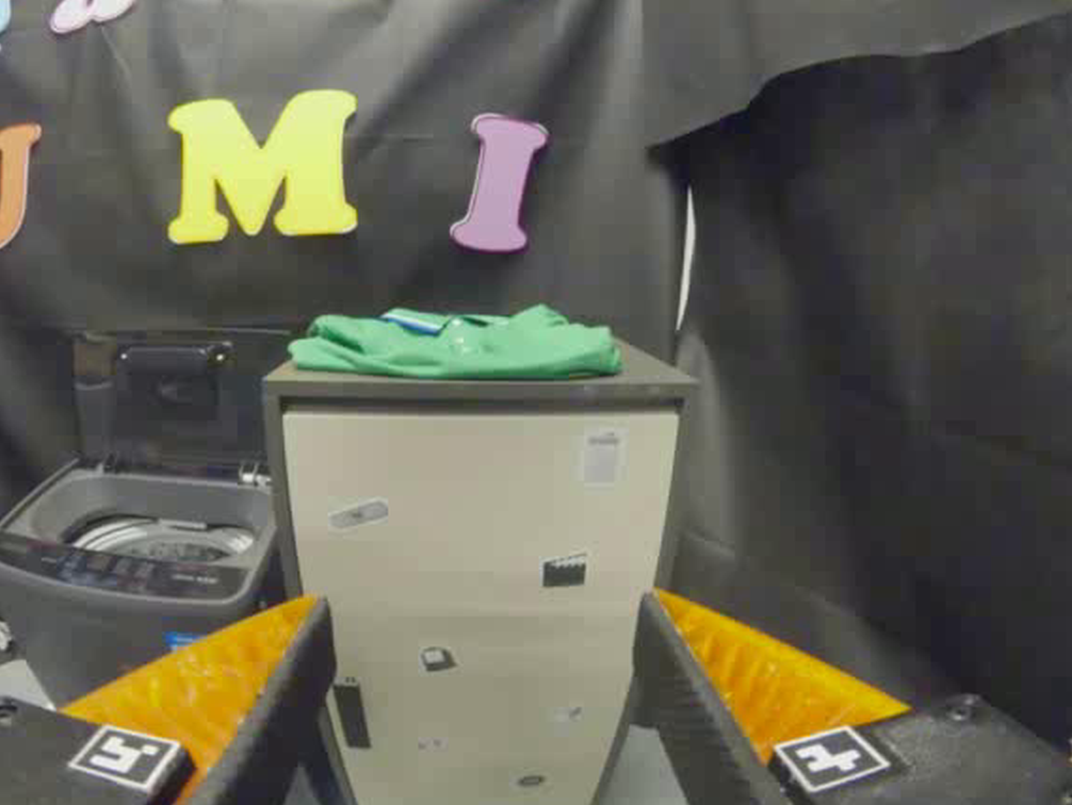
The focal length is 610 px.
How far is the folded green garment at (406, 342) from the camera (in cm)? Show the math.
Real size ≈ 32.1 cm
Endpoints: (291, 342), (620, 342)
Size in the image = 620 - 291 = 329 px
Depth = focal length * real size / size in the image = 610 * 32.1 / 329 = 59.5 cm
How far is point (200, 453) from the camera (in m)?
0.80
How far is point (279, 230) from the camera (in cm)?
103.7
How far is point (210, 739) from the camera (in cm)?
7.8
